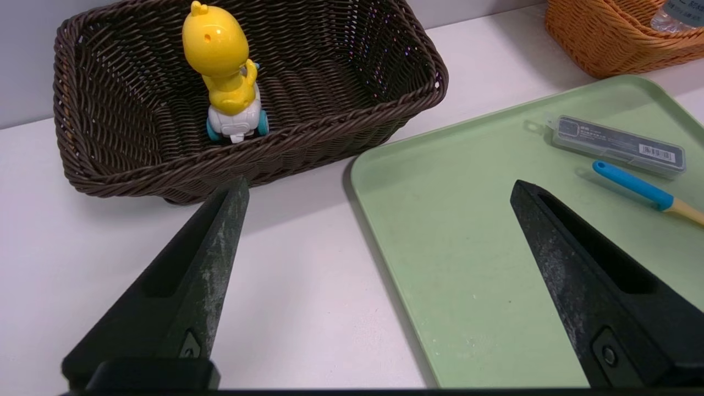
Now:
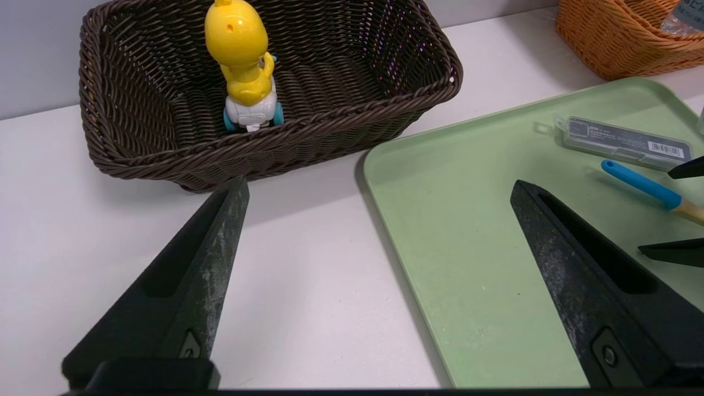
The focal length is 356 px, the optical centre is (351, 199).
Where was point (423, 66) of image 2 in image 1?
[409, 70]
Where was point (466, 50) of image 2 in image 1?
[452, 53]
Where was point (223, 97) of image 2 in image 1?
[206, 106]
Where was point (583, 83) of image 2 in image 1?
[574, 82]
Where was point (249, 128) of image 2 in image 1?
[233, 138]
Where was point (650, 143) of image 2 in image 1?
[641, 145]
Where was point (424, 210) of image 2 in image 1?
[414, 218]
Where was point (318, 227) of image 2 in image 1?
[305, 238]
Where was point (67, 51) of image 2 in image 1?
[45, 63]
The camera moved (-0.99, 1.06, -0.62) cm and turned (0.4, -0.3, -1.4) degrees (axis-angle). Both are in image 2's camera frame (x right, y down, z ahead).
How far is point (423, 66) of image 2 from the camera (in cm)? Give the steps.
Match in image 1: (409, 70)
Lens distortion: small
Corrected for the turn = (409, 70) rotated by (-0.4, 0.3, 1.4) degrees = (414, 74)
Shift in x = 414 - 423 = -9 px, too small to triangulate
Depth: about 33.4 cm
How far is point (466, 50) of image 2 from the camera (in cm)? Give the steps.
Match in image 1: (452, 53)
Lens distortion: small
Corrected for the turn = (452, 53) rotated by (-0.4, 0.3, 1.4) degrees = (457, 58)
Shift in x = 457 - 466 = -9 px, too small to triangulate
Depth: about 45.8 cm
